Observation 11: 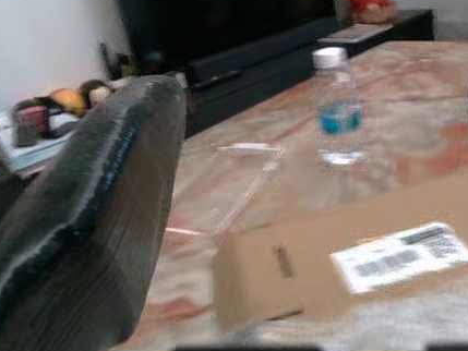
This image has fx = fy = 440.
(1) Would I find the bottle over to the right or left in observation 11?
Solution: Right.
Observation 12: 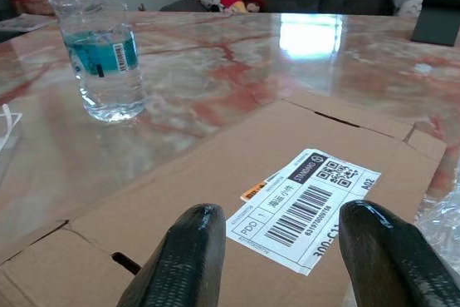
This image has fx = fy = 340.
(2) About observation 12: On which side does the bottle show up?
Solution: Left.
